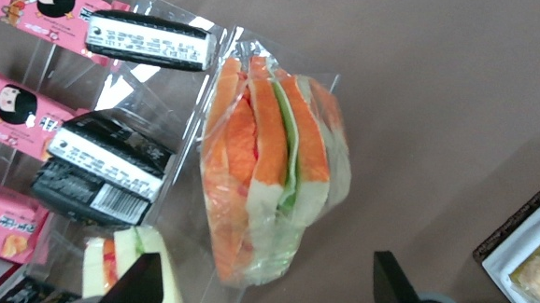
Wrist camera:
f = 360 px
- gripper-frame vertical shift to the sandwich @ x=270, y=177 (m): 0.038 up
